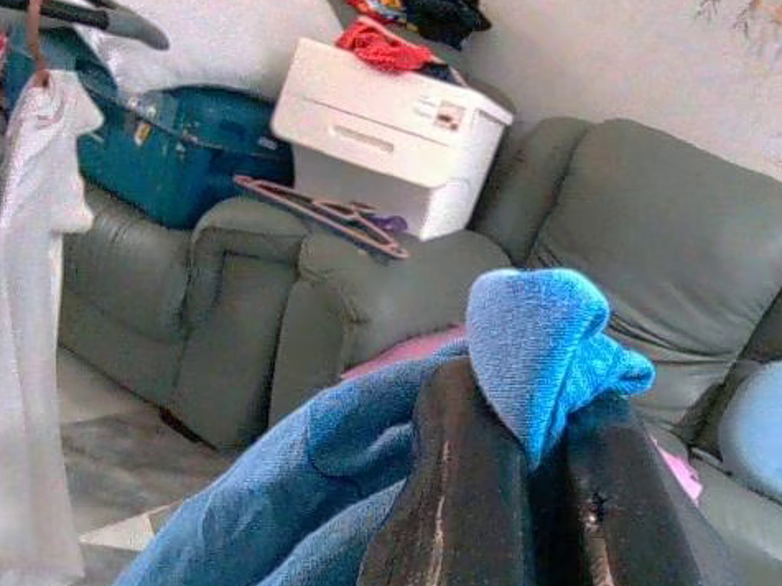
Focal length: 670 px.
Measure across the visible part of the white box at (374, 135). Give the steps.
Real size ≈ 42.1 cm
Endpoints: (279, 99), (485, 178)
Size in the image = √((485 − 279)² + (178 − 99)²) = 221 px
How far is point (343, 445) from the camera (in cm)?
11.5
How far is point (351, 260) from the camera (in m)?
1.070
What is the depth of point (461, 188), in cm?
128.2
